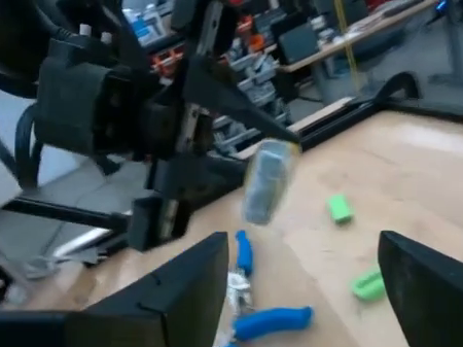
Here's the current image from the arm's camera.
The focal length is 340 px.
Question: In which direction and by how much should the end effector translate sideways to align with the eraser at pixel (x=339, y=207), in inches?
Answer: right by 2.8 in

Question: How far forward along the gripper's axis does the eraser at pixel (x=339, y=207) sit relative to the gripper's fingertips, in inches?
Answer: 10.7 in

